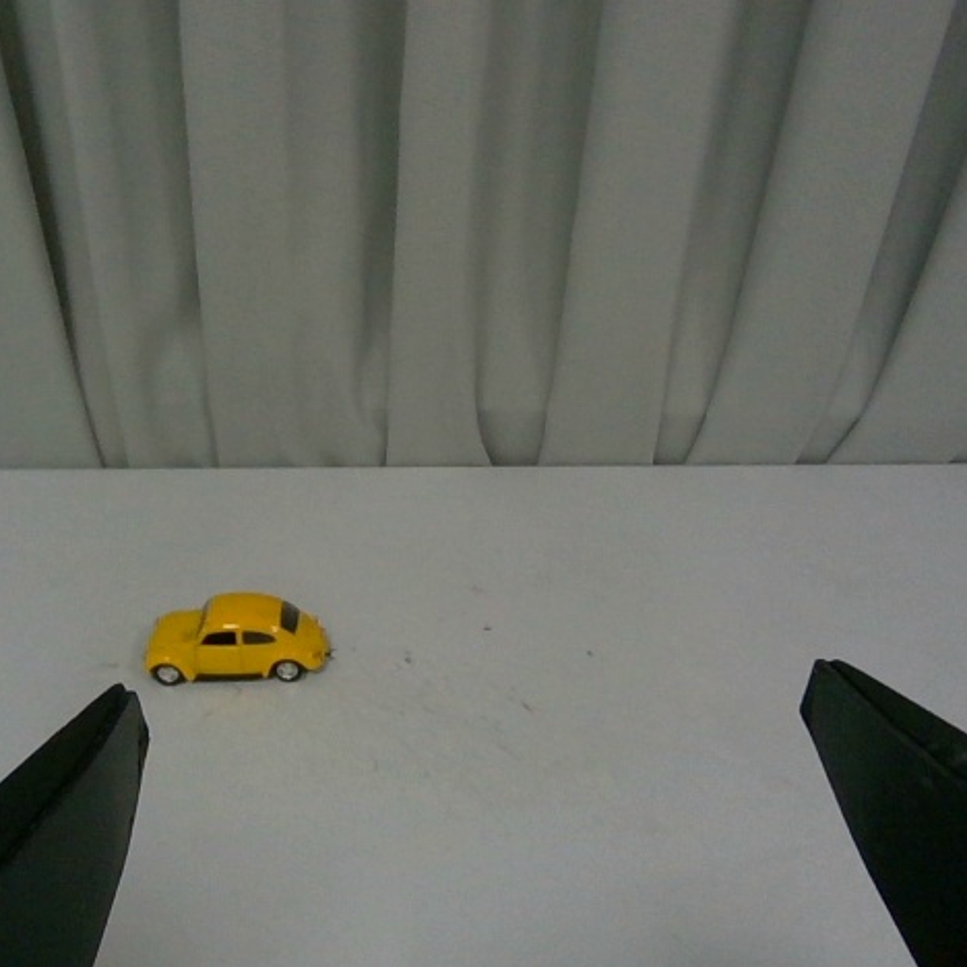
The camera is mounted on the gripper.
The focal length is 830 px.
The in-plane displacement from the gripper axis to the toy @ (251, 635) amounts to 75 mm left and 214 mm down.
